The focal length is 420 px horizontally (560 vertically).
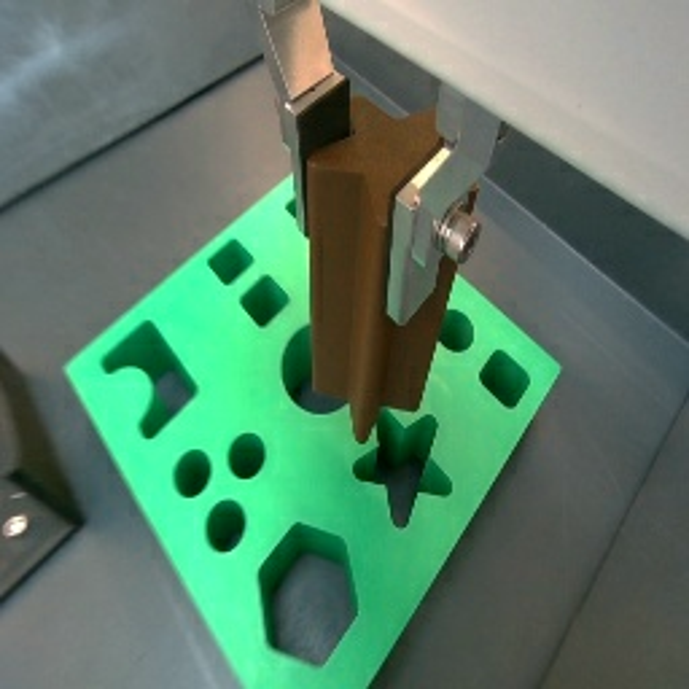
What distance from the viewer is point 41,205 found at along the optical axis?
0.409m

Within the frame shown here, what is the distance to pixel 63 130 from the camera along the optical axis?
424mm

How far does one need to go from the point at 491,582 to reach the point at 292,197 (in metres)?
0.257

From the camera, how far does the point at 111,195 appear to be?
0.416 metres

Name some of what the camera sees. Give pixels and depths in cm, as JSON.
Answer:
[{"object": "prism", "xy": [367, 283], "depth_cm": 13.9}]

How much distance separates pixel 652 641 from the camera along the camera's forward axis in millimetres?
236

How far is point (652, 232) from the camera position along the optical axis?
1.096ft

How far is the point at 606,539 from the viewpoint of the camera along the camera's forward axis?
0.912ft

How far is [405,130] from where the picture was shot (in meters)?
0.141

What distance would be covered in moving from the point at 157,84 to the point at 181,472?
1.186 feet

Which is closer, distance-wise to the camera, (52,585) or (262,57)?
(52,585)

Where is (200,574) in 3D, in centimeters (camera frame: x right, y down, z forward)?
(-7.2, 9.2, 22.1)

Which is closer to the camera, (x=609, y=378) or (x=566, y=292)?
(x=609, y=378)

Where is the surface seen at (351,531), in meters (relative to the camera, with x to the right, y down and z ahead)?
(0.008, 0.078, 0.232)

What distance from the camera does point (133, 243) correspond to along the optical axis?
1.275ft

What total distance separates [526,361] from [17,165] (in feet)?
1.573

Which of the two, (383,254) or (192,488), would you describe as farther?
(192,488)

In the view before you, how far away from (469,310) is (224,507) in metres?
0.189
